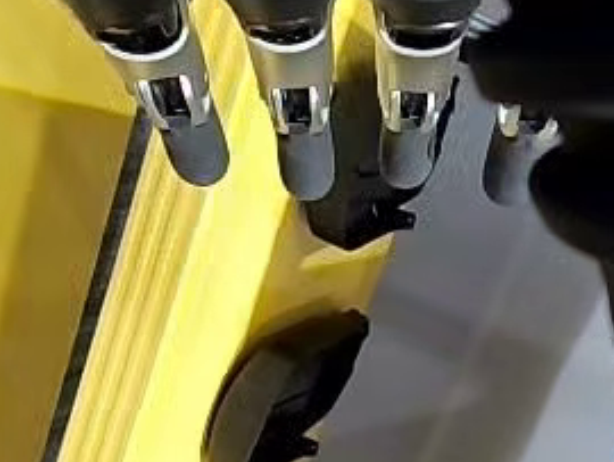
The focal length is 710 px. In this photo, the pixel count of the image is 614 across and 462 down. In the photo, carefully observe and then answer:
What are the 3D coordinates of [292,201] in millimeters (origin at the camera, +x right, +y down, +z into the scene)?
(-8, -16, 411)

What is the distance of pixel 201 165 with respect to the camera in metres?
0.175

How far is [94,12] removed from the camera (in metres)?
0.116

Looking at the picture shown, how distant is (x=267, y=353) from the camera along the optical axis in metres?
0.416

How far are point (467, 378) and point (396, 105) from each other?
78.1 centimetres

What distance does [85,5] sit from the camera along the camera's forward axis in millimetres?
112

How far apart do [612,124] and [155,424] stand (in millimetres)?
331

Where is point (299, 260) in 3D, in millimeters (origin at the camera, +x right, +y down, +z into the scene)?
(-5, 19, 455)

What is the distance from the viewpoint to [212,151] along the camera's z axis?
0.172 m

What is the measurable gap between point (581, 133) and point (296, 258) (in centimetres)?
39.0

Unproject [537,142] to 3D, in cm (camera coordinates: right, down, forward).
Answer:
(4.7, -1.8, 14.8)

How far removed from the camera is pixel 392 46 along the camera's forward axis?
0.150m

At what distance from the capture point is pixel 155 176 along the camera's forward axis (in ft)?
1.120

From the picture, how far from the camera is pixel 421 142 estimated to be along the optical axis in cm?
17.8

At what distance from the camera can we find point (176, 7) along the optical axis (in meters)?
0.128
